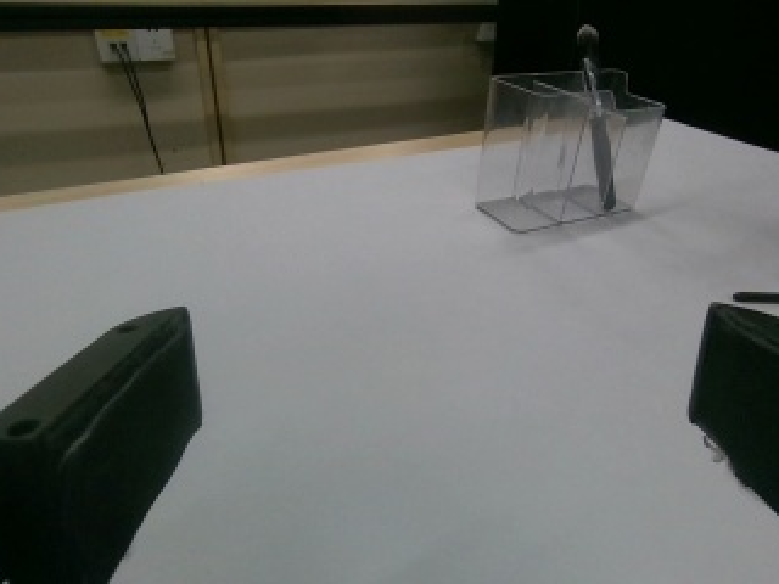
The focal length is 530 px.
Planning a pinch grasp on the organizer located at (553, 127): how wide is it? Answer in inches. Around 5.2in
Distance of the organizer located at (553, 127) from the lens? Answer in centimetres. Around 35.2cm
